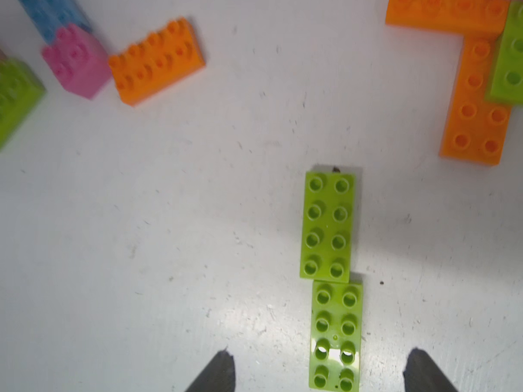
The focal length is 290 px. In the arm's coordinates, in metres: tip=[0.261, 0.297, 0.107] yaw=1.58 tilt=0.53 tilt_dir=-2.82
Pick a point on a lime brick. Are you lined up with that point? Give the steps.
Lime brick: at (336, 298)
Spot straight below the gripper: (323, 287)
Offset right in the image ≈ 0.008 m
Offset up in the image ≈ -0.006 m
Image right, in the arm's axes = (cos(yaw), sin(yaw)) = (cos(1.58), sin(1.58)) = (-0.009, 1.000)
Image up, in the arm's axes = (-sin(yaw), cos(yaw)) = (-1.000, -0.009)
Move = offset right × image right + offset up × image up = 0.008 × (-0.009, 1.000) + (-0.006) × (-1.000, -0.009) = (0.006, 0.008) m
New position = tip + move = (0.261, 0.297) + (0.006, 0.008) = (0.267, 0.305) m
Distance to move = √(0.006² + 0.008²) = 0.010 m
Lined up (within 0.02 m)? 0.010 < 0.02, so yes
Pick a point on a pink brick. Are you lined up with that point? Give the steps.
Pink brick: at (74, 55)
Spot straight below the gripper: (323, 287)
Offset right in the image ≈ -0.170 m
Offset up in the image ≈ 0.141 m
Image right, in the arm's axes = (cos(yaw), sin(yaw)) = (cos(1.58), sin(1.58)) = (-0.009, 1.000)
Image up, in the arm's axes = (-sin(yaw), cos(yaw)) = (-1.000, -0.009)
Move = offset right × image right + offset up × image up = -0.170 × (-0.009, 1.000) + 0.141 × (-1.000, -0.009) = (-0.139, -0.171) m
New position = tip + move = (0.261, 0.297) + (-0.139, -0.171) = (0.122, 0.126) m
Distance to move = √((-0.139)² + (-0.171)²) = 0.220 m
Lined up (within 0.02 m)? 0.220 ≥ 0.02, so no
